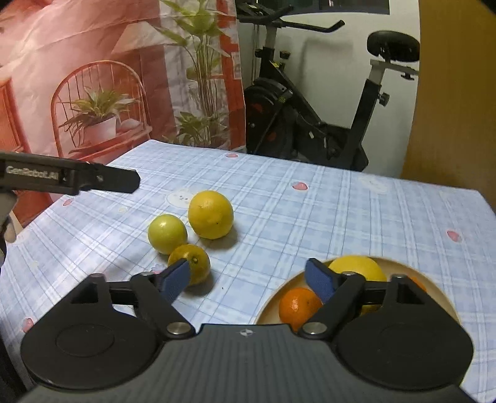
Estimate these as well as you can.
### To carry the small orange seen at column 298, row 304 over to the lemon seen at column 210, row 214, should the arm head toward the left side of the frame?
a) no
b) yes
b

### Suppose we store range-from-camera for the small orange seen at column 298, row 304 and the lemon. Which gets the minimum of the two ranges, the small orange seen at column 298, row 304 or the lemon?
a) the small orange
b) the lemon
a

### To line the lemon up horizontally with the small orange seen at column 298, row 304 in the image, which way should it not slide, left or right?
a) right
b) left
b

